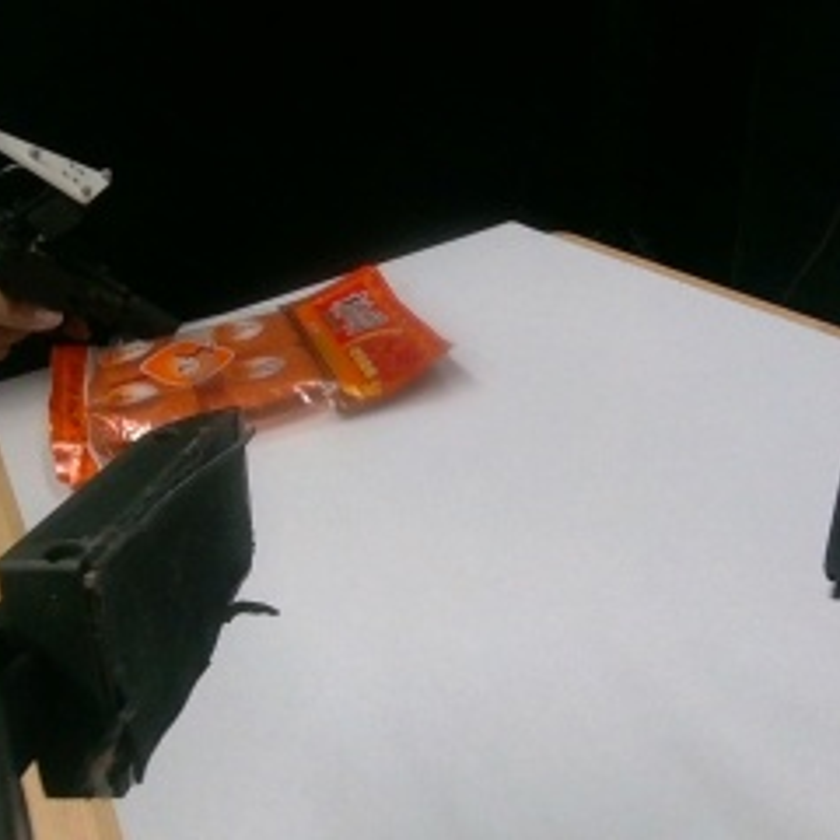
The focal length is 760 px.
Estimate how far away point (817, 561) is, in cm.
34.9
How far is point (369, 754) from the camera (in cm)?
28.5
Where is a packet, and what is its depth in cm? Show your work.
Location: (334, 351)
Endpoints: (52, 420), (420, 319)
Size in the image = √((420 - 52)² + (420 - 319)²) = 382 px
Real size ≈ 25.5 cm
Distance = focal length · real size / size in the image = 760 · 25.5 / 382 = 50.7 cm
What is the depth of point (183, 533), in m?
0.081
